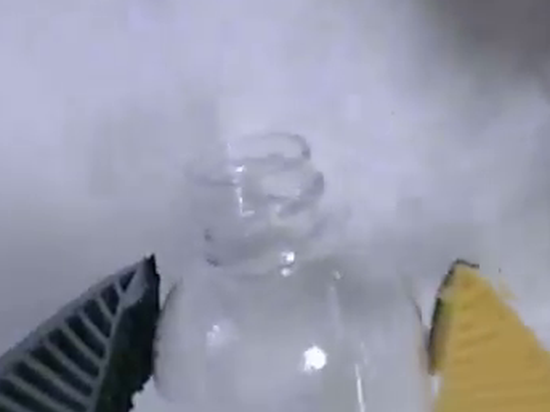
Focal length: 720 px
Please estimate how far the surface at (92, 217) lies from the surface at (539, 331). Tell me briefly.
Roughly 8.3 cm.

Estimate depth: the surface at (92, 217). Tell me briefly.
12.5 cm or so.

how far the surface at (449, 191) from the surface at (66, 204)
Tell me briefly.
It's about 6.6 cm.

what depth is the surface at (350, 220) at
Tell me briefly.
Its depth is about 12.6 cm.

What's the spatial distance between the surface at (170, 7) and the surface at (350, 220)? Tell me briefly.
Roughly 4.7 cm in a straight line.

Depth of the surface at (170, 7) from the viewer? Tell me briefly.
I'd estimate 11.2 cm.

